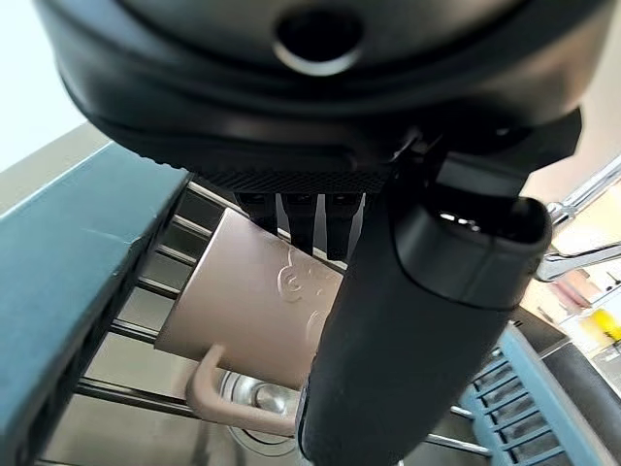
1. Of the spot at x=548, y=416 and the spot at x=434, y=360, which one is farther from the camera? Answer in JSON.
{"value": "spot at x=548, y=416"}
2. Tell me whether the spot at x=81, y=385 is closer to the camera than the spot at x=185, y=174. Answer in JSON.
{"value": true}
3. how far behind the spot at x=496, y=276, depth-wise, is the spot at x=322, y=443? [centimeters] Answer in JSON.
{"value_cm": 3.5}
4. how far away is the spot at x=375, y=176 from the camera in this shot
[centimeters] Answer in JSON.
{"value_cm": 7.6}
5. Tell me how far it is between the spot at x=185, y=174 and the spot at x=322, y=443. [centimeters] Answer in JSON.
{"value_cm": 12.0}
